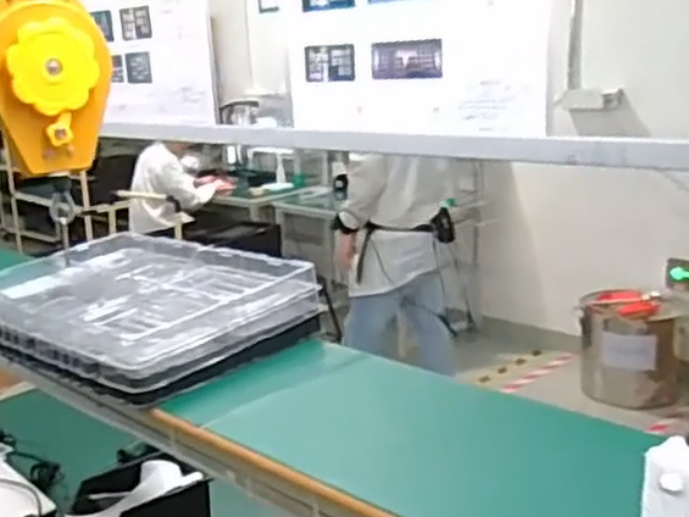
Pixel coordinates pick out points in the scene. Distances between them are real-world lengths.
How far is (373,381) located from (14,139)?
29.21 inches

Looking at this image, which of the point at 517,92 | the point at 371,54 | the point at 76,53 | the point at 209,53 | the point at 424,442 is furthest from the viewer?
the point at 424,442

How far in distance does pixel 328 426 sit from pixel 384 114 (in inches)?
20.98

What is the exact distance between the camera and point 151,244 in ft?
5.156

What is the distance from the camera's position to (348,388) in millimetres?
1239

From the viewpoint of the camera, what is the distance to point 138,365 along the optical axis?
3.549 ft

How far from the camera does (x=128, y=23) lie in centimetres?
114.6

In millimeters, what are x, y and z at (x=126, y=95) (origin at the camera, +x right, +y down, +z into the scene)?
(-309, -231, 1171)

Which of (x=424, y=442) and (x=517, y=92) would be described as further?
(x=424, y=442)

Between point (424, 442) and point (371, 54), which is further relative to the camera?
point (424, 442)

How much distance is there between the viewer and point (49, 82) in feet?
1.926

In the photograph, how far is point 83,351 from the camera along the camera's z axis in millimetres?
1111

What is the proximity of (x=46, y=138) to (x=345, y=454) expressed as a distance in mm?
772

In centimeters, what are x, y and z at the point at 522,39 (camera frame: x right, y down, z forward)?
(15.0, -18.9, 76.9)

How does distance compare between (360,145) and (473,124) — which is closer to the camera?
(473,124)

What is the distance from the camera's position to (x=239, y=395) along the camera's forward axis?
1205 millimetres

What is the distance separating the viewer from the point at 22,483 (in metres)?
1.734

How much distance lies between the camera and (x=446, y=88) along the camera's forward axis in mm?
833

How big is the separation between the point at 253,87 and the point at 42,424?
2.109 m

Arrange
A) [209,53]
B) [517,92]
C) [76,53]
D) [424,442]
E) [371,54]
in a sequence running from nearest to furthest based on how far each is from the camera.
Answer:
[76,53] → [517,92] → [371,54] → [209,53] → [424,442]

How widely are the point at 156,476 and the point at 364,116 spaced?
1.019 meters

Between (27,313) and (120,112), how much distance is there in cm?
33.0

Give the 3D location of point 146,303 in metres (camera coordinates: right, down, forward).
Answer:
(-0.305, 0.068, 1.277)
